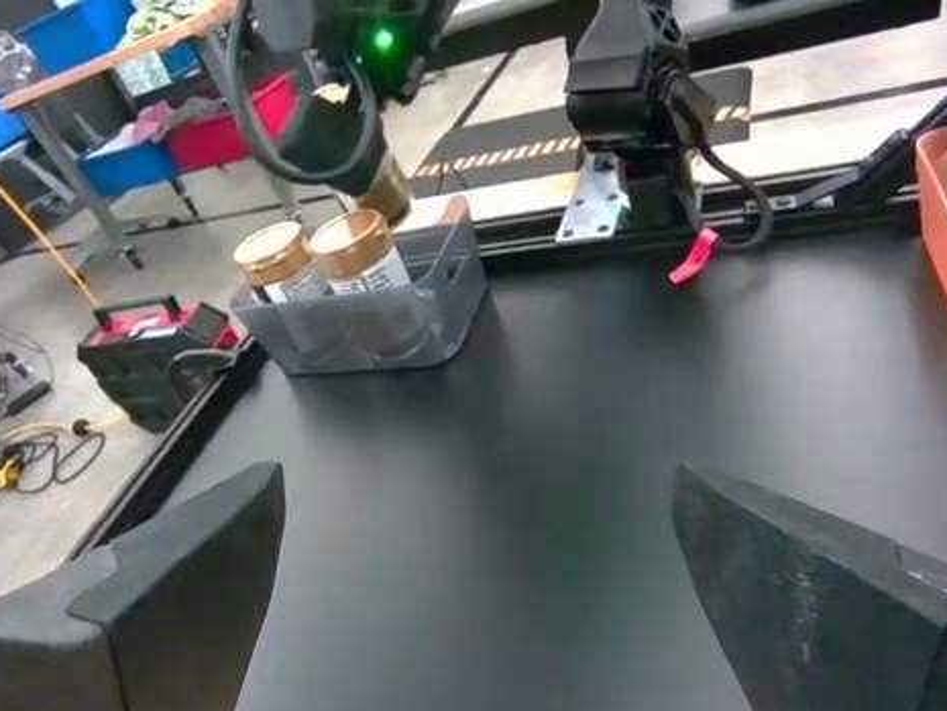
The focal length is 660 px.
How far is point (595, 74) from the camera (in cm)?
46.3
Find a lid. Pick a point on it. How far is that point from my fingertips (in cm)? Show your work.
Where the fingertips would meet: at (482, 488), depth ≈ 11.0 cm
Lid: at (273, 255), depth ≈ 51.8 cm
Forward = object depth - fingertip depth = 51.8 - 11.0 = 40.8 cm
Right of the fingertips ≈ -12.6 cm
Down from the fingertips ≈ -11.1 cm
Distance = √(forward² + right² + down²) = √(40.8² + (-12.6)² + (-11.1)²) = 44.1 cm
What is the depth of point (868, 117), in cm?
212.3
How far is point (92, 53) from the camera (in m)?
2.738
